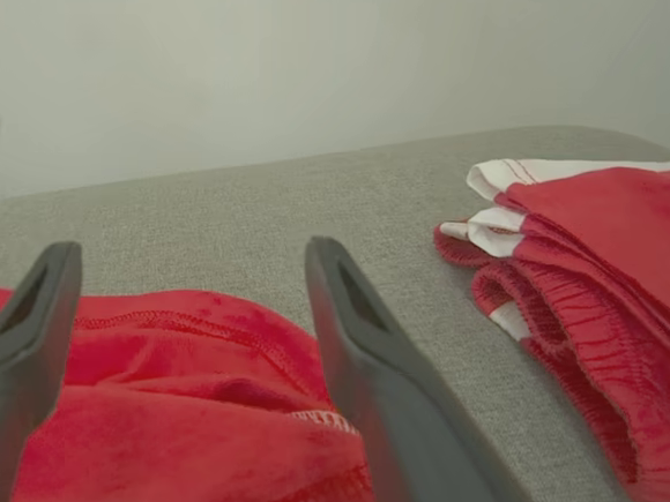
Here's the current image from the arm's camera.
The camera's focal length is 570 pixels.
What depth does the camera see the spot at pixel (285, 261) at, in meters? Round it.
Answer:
Around 0.27 meters
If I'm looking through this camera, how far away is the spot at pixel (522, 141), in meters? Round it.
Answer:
Around 0.44 meters
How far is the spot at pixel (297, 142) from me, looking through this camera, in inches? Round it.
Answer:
Around 22 inches
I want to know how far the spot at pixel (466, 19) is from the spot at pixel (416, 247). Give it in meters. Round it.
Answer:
Around 0.34 meters
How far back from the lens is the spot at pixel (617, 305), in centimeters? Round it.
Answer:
Around 19 centimeters
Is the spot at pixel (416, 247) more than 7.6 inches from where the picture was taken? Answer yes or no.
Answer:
Yes
